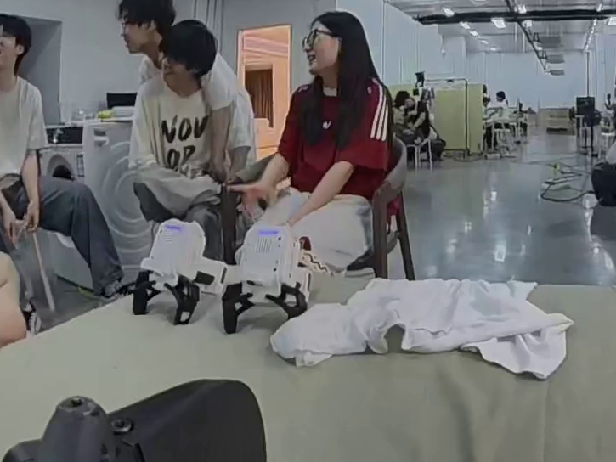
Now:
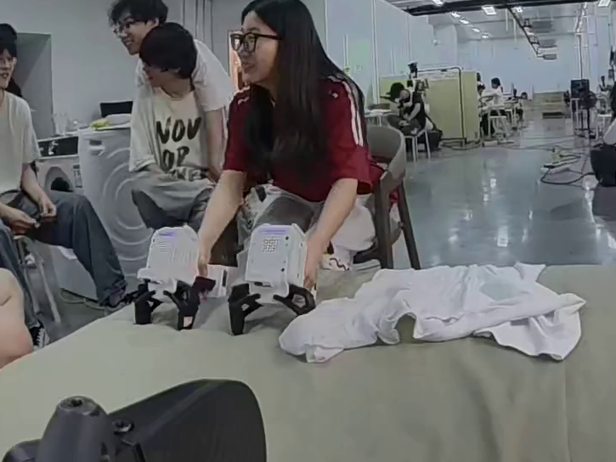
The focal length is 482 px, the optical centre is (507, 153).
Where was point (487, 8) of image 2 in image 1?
[497, 20]
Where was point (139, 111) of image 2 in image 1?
[143, 107]
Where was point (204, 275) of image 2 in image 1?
[204, 271]
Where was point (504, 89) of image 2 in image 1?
[509, 103]
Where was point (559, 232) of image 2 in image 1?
[556, 249]
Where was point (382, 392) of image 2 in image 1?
[367, 400]
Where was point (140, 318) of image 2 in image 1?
[137, 309]
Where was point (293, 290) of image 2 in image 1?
[285, 291]
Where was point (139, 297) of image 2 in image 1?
[138, 288]
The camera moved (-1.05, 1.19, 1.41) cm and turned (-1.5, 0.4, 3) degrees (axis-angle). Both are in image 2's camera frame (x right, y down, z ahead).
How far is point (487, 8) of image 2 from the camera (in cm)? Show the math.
Same point in image 1: (497, 20)
Lens distortion: small
Without the rotation = (497, 20) rotated by (1.5, -0.4, -3) degrees = (486, 7)
Disparity in x = 486 - 487 = -1 px, too small to triangulate
Depth by eye ≈ 754.2 cm
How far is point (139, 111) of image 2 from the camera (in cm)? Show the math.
Same point in image 1: (143, 107)
Lens distortion: too large to triangulate
Depth by eye ≈ 150.3 cm
